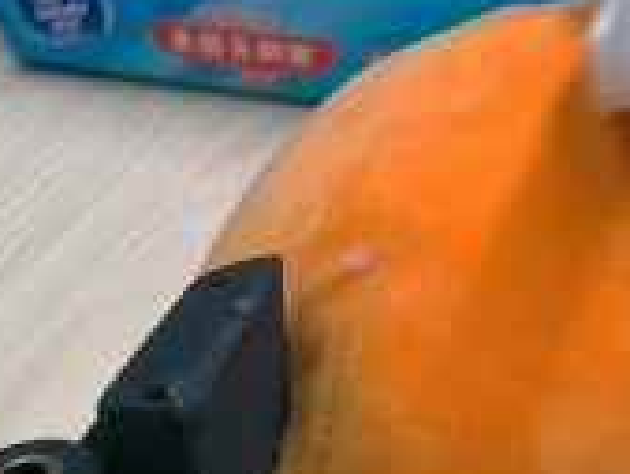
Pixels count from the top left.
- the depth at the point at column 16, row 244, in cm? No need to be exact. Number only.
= 24
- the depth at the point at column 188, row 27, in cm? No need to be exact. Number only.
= 27
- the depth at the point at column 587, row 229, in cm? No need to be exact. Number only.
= 8
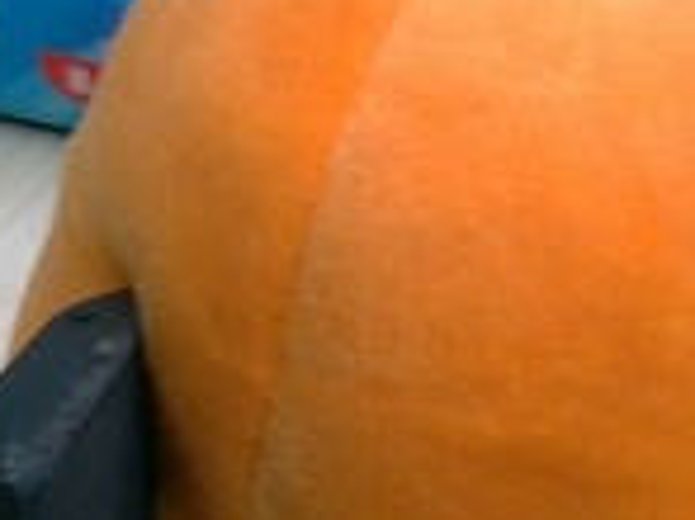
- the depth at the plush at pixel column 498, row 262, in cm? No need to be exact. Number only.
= 7
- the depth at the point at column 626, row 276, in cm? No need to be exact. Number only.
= 7
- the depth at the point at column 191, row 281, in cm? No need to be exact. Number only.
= 8
